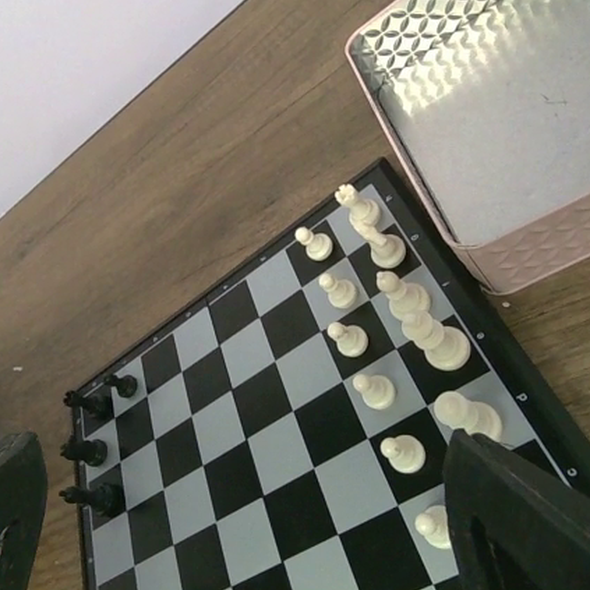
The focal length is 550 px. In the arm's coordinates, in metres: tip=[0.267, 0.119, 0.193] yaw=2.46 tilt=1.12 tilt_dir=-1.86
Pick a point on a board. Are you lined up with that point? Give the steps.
Board: pixel (267, 500)
Where the gripper would land if lowered straight down: (521, 544)
Gap right in the picture ≈ -0.111 m
Gap up in the picture ≈ 0.024 m
Picture right, in the arm's axes = (cos(yaw), sin(yaw)) = (cos(2.46), sin(2.46)) = (-0.777, 0.630)
Picture up, in the arm's axes = (-sin(yaw), cos(yaw)) = (-0.630, -0.777)
Move = gap right × picture right + gap up × picture up = -0.111 × (-0.777, 0.630) + 0.024 × (-0.630, -0.777) = (0.071, -0.089) m
Goal = tip + move = (0.267, 0.119) + (0.071, -0.089) = (0.338, 0.030) m
Distance to move = √(0.071² + (-0.089)²) = 0.114 m
Lined up (within 0.02 m)? 0.114 ≥ 0.02, so no
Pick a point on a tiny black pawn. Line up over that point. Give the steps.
Tiny black pawn: pixel (105, 500)
Where the gripper would land if lowered straight down: (521, 544)
Gap right in the picture ≈ -0.224 m
Gap up in the picture ≈ 0.032 m
Picture right, in the arm's axes = (cos(yaw), sin(yaw)) = (cos(2.46), sin(2.46)) = (-0.777, 0.630)
Picture up, in the arm's axes = (-sin(yaw), cos(yaw)) = (-0.630, -0.777)
Move = gap right × picture right + gap up × picture up = -0.224 × (-0.777, 0.630) + 0.032 × (-0.630, -0.777) = (0.154, -0.166) m
Goal = tip + move = (0.267, 0.119) + (0.154, -0.166) = (0.421, -0.047) m
Distance to move = √(0.154² + (-0.166)²) = 0.226 m
Already lined up (within 0.02 m)? 0.226 ≥ 0.02, so no
